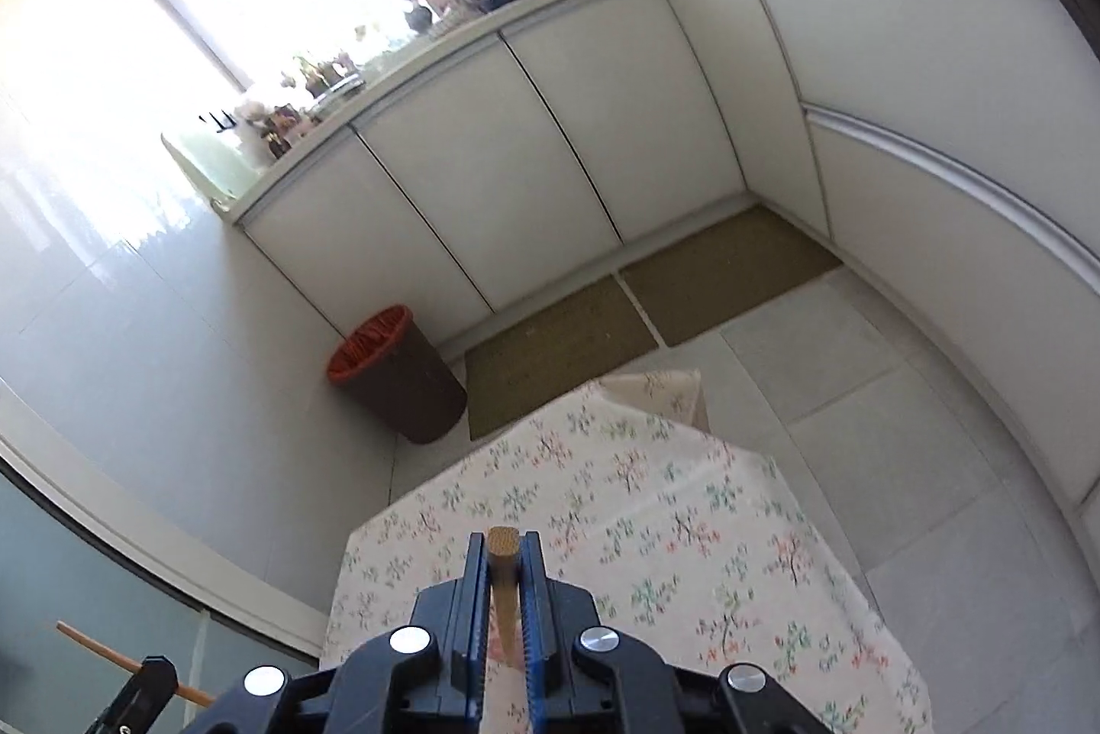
The real-world width of the brown waste bin at (x=383, y=365) is close to 22.6cm.
Seen from the camera, the floral cloth at (x=688, y=537) lies at a depth of 43.5cm.
